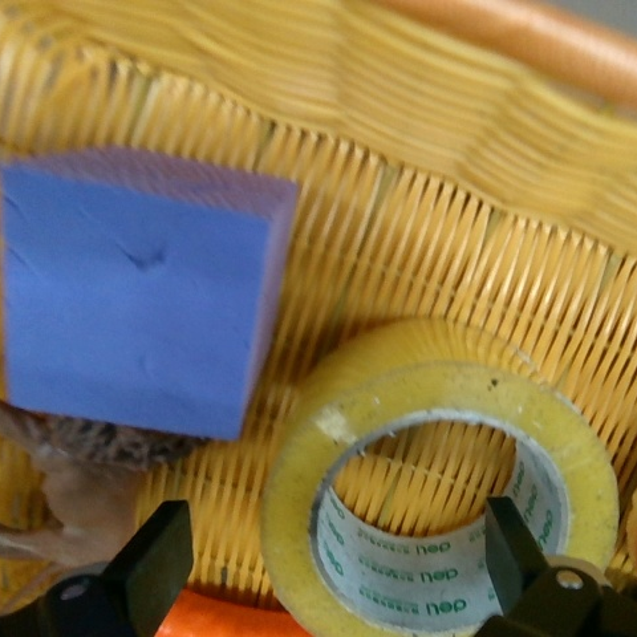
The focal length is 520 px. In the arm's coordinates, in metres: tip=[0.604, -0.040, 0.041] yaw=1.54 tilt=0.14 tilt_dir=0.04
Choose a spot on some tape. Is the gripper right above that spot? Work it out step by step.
Tape: at (351, 577)
Where the gripper would land: (343, 455)
Offset right in the image ≈ 0.003 m
Offset up in the image ≈ -0.032 m
Image right, in the arm's axes = (cos(yaw), sin(yaw)) = (cos(1.54), sin(1.54)) = (0.031, 1.000)
Image up, in the arm's axes = (-sin(yaw), cos(yaw)) = (-1.000, 0.031)
Move = offset right * image right + offset up * image up = 0.003 * (0.031, 1.000) + (-0.032) * (-1.000, 0.031) = (0.032, 0.002) m
Goal = tip + move = (0.604, -0.040) + (0.032, 0.002) = (0.636, -0.038) m
Distance to move = sqrt(0.032^2 + 0.002^2) = 0.032 m
Lined up (within 0.02 m)? 0.032 >= 0.02, so no
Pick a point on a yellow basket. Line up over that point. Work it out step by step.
Yellow basket: at (599, 215)
Where the gripper would land: (343, 455)
Offset right in the image ≈ 0.080 m
Offset up in the image ≈ 0.090 m
Image right, in the arm's axes = (cos(yaw), sin(yaw)) = (cos(1.54), sin(1.54)) = (0.031, 1.000)
Image up, in the arm's axes = (-sin(yaw), cos(yaw)) = (-1.000, 0.031)
Move = offset right * image right + offset up * image up = 0.080 * (0.031, 1.000) + 0.090 * (-1.000, 0.031) = (-0.088, 0.083) m
Goal = tip + move = (0.604, -0.040) + (-0.088, 0.083) = (0.516, 0.043) m
Distance to move = sqrt((-0.088)^2 + 0.083^2) = 0.121 m
Lined up already (within 0.02 m)? 0.121 >= 0.02, so no
